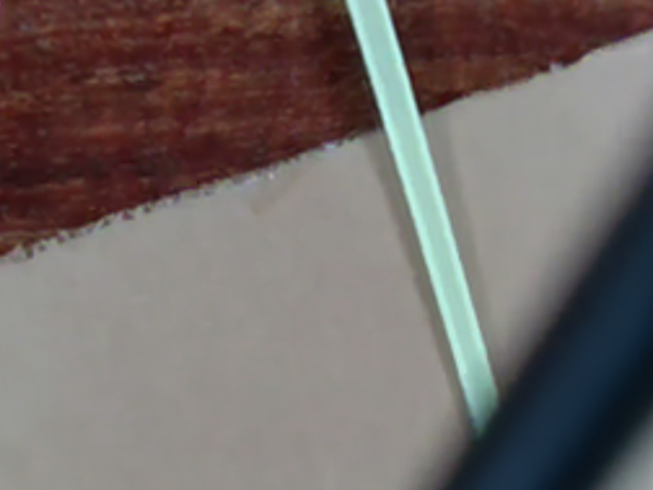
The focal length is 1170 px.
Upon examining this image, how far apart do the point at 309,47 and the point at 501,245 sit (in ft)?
0.312

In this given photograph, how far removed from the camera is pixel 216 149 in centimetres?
41.0

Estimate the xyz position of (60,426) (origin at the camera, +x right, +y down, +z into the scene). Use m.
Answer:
(-0.093, 0.063, 0.404)

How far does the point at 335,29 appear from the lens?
41.1 cm

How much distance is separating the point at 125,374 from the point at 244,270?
5.5cm

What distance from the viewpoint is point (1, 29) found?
0.411 meters

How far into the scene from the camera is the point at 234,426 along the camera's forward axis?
0.404 metres

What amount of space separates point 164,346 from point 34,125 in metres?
0.090

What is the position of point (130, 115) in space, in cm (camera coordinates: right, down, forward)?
(-6.8, -4.5, 41.1)

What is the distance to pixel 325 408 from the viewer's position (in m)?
0.404

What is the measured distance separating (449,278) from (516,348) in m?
0.033

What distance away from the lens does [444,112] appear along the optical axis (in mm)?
407

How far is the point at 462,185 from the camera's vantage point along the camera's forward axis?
405 mm

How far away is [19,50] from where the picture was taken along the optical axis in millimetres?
411

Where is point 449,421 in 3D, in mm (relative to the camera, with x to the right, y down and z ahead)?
(42, 61, 402)

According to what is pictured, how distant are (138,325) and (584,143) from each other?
166 mm

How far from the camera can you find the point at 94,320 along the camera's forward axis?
15.97 inches

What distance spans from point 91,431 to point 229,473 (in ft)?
0.165
